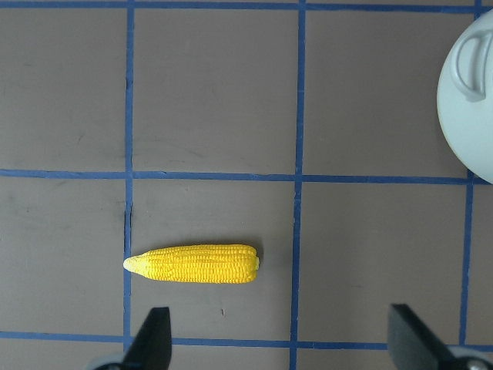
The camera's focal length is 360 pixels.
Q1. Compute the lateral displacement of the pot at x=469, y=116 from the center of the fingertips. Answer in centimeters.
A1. I need to move sideways to line up with the pot at x=469, y=116, and the move is 23.6 centimeters right.

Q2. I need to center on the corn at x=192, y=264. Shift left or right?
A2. In the photo, the corn at x=192, y=264 is found to the left of the gripper.

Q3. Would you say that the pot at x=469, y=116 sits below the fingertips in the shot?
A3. No.

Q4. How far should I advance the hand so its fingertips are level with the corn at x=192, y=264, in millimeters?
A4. The remaining forward travel before the fingers are even with the corn at x=192, y=264 is 298 millimeters.

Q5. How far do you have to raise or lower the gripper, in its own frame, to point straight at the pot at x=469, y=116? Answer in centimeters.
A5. For the arm to point straight at the pot at x=469, y=116, its up/down shift in the end effector's frame is 11.1 centimeters up.

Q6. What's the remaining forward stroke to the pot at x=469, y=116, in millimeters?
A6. The forward offset of the pot at x=469, y=116 from the gripper's fingertips along the approach axis is 252 millimeters.

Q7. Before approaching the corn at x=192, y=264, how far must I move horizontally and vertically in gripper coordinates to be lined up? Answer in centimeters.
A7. To line the gripper up with the corn at x=192, y=264 in its own frame, it should move 8.6 centimeters left and 7.6 centimeters down.

